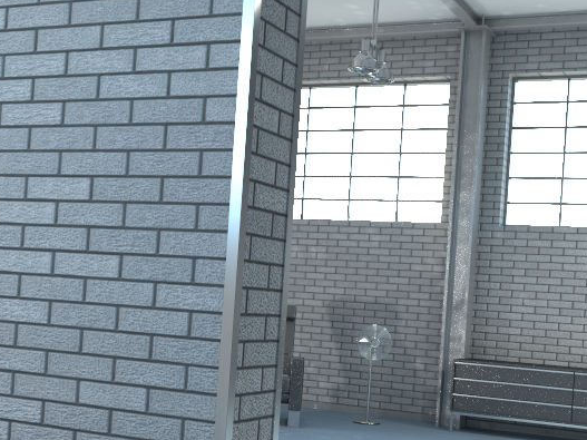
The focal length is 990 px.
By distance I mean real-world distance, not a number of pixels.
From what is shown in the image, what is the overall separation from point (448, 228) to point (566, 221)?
115 centimetres

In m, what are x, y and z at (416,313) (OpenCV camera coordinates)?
(1.25, 0.95, 9.98)

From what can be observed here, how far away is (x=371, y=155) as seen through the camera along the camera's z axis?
10594 mm

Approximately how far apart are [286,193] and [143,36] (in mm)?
587

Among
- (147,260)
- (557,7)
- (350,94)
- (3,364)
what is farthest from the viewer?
(350,94)

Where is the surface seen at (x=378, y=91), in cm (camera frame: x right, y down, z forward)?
(90, -135, 1063)

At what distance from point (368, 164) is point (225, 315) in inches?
320

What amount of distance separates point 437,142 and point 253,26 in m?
7.82

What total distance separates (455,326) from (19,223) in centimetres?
713

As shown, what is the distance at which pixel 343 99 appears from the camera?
35.5ft

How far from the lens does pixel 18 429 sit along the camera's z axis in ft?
9.35

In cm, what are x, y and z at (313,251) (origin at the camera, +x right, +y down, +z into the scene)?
(22, 34, 1055)

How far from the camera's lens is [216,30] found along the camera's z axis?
2.69 meters

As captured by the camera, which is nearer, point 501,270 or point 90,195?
point 90,195

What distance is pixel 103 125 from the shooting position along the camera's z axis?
111 inches

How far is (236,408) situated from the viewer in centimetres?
260

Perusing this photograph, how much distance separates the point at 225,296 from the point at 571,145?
771 cm

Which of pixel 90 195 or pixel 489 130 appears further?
pixel 489 130

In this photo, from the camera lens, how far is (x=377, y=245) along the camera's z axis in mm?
10241

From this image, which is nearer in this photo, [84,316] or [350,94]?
[84,316]

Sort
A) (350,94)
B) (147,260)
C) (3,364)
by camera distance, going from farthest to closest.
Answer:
(350,94)
(3,364)
(147,260)

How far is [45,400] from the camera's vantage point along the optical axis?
9.25ft

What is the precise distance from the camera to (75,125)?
113 inches
